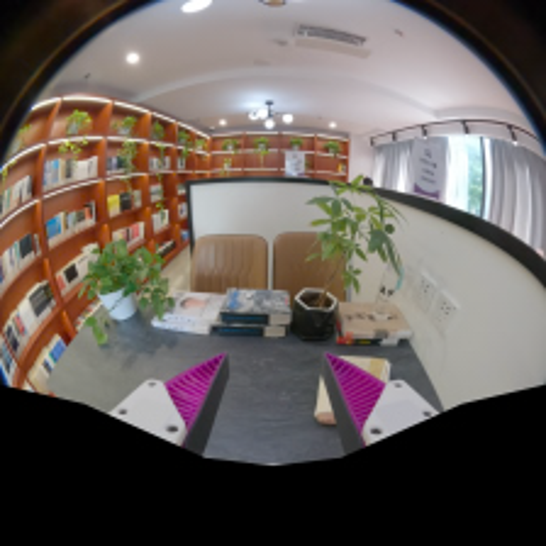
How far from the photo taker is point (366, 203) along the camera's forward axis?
3.458 ft

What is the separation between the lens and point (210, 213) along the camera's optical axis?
5.207 feet

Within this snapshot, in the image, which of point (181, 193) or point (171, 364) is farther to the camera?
point (181, 193)

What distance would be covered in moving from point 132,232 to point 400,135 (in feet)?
14.45

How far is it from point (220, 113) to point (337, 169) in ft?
9.32

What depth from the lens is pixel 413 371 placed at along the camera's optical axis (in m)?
0.46

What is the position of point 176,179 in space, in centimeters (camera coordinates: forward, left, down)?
(302.3, 159.6, -153.9)

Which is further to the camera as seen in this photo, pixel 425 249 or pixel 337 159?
pixel 337 159

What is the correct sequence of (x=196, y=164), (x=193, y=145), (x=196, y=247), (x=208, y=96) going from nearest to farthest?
(x=196, y=247), (x=208, y=96), (x=193, y=145), (x=196, y=164)

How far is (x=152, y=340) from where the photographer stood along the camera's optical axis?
22.70 inches

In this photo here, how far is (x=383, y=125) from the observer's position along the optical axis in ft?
8.57

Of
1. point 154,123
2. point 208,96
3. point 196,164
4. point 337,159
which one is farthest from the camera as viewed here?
point 337,159

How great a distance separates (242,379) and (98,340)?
516 mm

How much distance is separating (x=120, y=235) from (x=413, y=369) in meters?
2.69

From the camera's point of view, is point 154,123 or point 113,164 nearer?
point 113,164

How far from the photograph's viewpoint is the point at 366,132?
345.6cm

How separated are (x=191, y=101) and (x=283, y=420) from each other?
10.547 ft

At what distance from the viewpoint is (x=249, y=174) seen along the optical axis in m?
4.54

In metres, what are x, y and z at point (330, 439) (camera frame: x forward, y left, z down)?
(0.324, -0.118, 0.347)

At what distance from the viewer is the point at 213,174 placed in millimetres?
4559

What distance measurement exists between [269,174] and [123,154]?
3421mm

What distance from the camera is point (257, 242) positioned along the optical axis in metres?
1.08

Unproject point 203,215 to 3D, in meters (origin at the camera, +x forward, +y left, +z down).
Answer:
(1.594, 0.556, -0.450)
